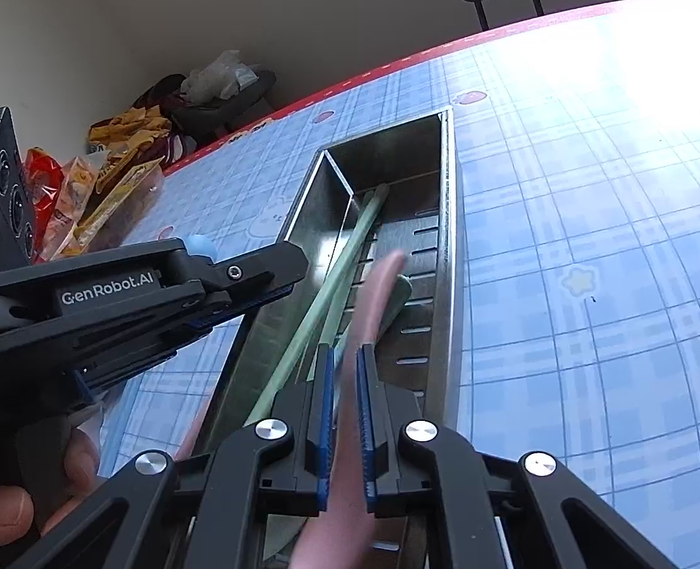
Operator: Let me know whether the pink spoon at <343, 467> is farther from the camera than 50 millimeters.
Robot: Yes.
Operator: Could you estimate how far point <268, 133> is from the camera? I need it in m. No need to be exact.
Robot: Maybe 0.46 meters.
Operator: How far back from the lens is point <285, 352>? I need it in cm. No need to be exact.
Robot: Maybe 18 centimeters.
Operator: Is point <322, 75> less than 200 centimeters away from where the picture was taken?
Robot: Yes.
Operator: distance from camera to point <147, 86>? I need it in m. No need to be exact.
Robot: 1.12 meters.
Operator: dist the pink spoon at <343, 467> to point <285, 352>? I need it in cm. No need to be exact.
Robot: Around 7 centimeters, point to point.
